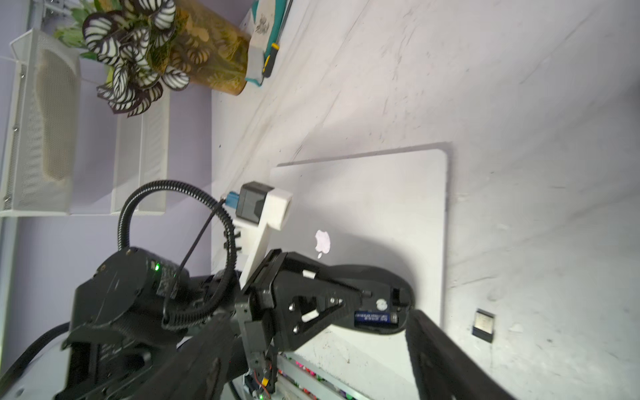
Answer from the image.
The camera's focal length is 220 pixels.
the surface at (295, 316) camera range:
20.7 centimeters
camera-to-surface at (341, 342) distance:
30.1 centimeters
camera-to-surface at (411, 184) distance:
23.0 centimeters
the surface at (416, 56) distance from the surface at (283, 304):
27.3 centimeters
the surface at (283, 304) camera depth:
19.9 centimeters
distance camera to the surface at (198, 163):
72.6 centimeters
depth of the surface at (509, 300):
17.9 centimeters
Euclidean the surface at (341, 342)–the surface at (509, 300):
20.2 centimeters
